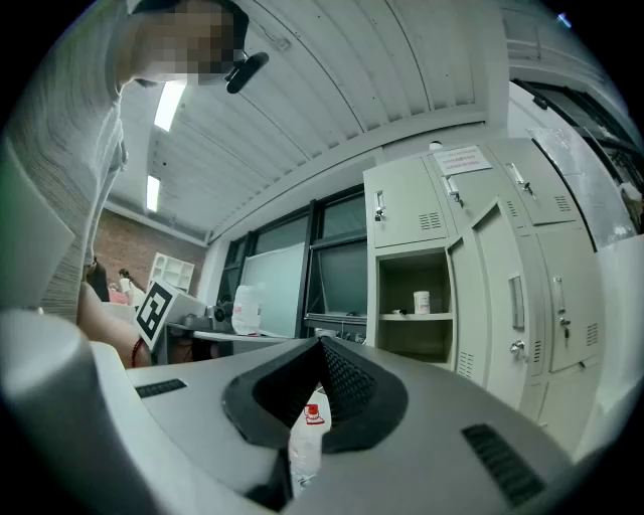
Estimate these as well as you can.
Q1. How much depth separates the surface at column 356, row 226 from the surface at column 233, row 231?
1) 2.4 m
2) 1.5 m
A1. 2)

Q2. How far is the surface at column 450, row 250 from where the picture was taken?
1) 0.2 m
2) 1.3 m
3) 0.4 m
4) 0.7 m
A2. 3)

Q3. Is it the surface at column 362, row 139 or the surface at column 206, row 249 that's farther from the camera?
1) the surface at column 206, row 249
2) the surface at column 362, row 139
A3. 1)

Q4. Need depth of the surface at column 351, row 172 from the camera.
1) 1.5 m
2) 1.1 m
A4. 1)

